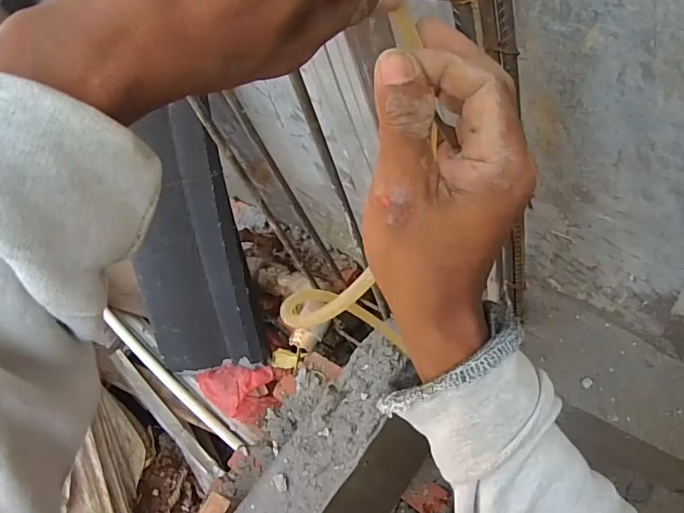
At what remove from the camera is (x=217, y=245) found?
0.700 metres

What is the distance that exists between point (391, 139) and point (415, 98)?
0.020 metres

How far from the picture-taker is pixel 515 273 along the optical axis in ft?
1.497

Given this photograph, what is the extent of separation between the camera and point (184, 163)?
2.067ft

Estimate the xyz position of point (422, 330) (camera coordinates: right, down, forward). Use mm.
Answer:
(35, 33, 213)

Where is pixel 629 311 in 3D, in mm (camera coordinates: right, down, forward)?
(293, 51, 439)

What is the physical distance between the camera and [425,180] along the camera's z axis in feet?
0.633

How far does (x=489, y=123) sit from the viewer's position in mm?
188

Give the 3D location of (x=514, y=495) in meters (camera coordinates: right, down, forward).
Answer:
(0.085, 0.118, 0.212)

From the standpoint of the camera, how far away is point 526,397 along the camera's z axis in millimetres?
210

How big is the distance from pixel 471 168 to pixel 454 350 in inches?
3.16

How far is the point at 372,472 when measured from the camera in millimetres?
531

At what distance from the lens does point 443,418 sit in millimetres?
218

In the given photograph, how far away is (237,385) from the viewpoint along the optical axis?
813 mm

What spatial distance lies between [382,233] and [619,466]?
54.7 centimetres
